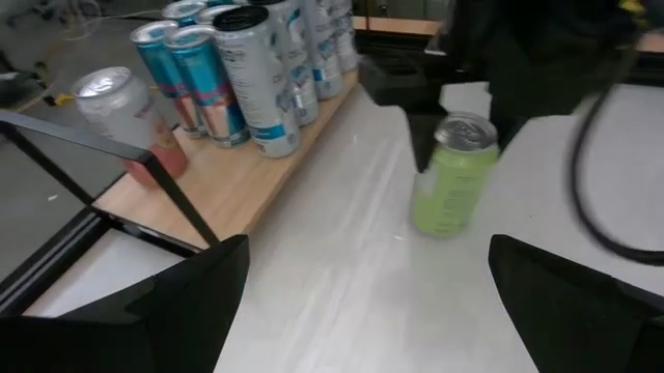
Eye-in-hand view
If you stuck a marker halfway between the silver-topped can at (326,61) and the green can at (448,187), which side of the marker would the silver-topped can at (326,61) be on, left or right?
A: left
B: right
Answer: A
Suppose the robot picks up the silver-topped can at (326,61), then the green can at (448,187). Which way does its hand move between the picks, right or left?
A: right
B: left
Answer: A
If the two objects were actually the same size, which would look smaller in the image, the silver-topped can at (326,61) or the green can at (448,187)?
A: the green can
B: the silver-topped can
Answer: B
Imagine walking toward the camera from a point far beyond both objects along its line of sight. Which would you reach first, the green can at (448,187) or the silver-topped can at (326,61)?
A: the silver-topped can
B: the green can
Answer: A
